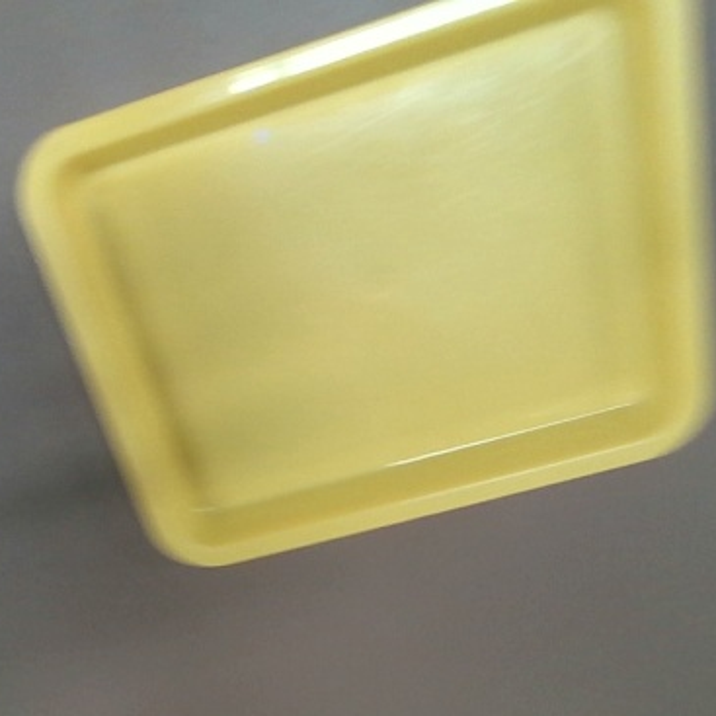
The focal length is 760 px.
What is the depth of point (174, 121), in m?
0.375
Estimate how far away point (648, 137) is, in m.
0.378
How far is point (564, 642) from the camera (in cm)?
52.7
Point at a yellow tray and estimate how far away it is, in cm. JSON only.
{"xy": [391, 291], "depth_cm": 42.7}
